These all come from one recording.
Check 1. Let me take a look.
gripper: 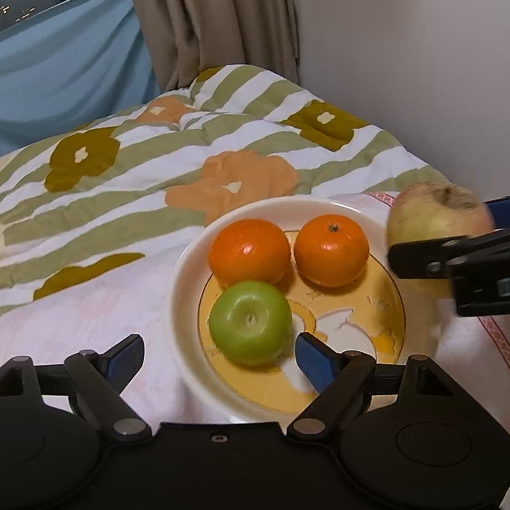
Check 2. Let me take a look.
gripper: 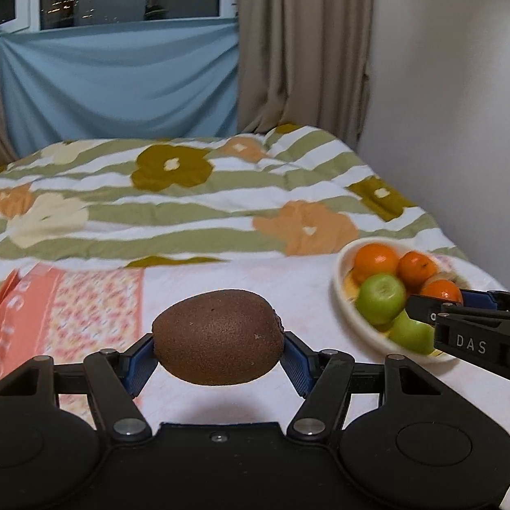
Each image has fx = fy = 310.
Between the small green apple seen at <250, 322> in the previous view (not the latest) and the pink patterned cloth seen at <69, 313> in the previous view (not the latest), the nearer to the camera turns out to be the small green apple.
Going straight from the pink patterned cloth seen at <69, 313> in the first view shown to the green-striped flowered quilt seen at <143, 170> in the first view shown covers 50.7 cm.
